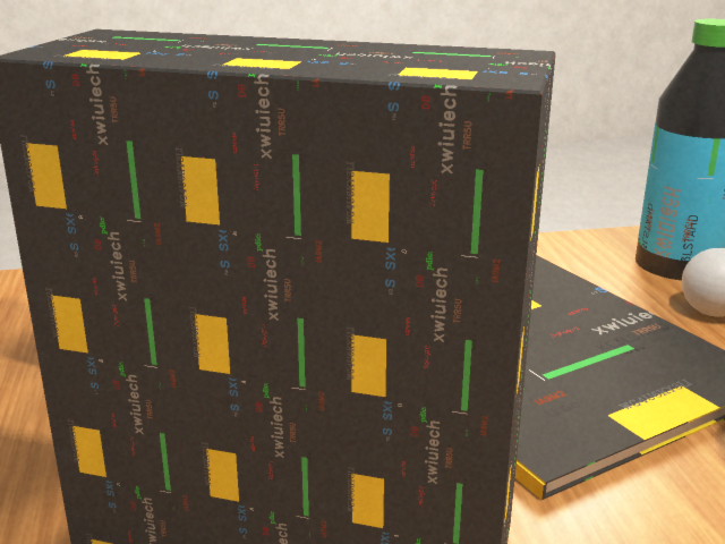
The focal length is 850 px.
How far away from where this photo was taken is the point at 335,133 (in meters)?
0.241

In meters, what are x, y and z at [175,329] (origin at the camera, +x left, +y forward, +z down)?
(0.063, 0.283, 0.019)

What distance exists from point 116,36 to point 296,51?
0.233 ft

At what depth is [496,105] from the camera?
226 mm

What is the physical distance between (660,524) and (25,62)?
0.994 feet

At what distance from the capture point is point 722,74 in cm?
53.5

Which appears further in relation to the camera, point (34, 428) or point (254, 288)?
point (34, 428)

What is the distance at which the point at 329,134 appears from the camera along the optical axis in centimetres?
24.2

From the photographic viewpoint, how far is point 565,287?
21.70 inches

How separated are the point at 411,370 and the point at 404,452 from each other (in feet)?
0.104

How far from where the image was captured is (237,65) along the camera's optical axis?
253 mm

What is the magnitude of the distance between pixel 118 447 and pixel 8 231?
2.578 m

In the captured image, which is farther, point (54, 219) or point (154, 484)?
point (154, 484)

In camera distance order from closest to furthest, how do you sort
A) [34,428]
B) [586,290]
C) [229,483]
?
[229,483]
[34,428]
[586,290]

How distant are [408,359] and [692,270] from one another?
32.1 centimetres

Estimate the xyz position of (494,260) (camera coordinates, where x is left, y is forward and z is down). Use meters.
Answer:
(-0.038, 0.244, -0.003)

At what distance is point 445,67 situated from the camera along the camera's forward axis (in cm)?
25.1

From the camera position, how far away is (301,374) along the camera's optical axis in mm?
277

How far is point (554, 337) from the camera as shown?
49.0 cm

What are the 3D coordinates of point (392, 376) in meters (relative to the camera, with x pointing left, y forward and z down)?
(-0.009, 0.269, 0.033)

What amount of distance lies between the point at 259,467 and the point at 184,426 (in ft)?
0.100

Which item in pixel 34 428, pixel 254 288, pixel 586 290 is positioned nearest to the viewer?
pixel 254 288

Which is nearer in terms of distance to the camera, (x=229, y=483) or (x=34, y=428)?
(x=229, y=483)
